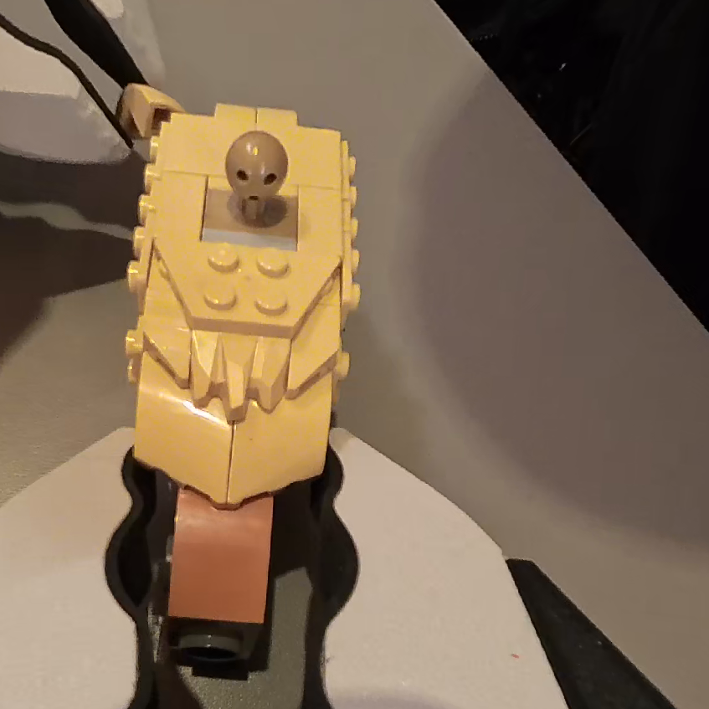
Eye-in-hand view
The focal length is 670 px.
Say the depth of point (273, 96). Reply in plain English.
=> The distance between the lens and point (273, 96) is 22.0 cm.
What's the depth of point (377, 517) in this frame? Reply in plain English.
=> Point (377, 517) appears at a camera distance of 10.0 cm.
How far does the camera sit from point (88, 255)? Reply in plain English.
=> Along the camera's viewing axis, point (88, 255) is 17.4 cm out.
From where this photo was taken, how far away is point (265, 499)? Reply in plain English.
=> The estimated depth of point (265, 499) from the camera is 11.0 cm.
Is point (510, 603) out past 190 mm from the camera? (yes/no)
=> No.
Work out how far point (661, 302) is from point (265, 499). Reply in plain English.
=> The segment joining point (661, 302) and point (265, 499) has a length of 15.5 cm.
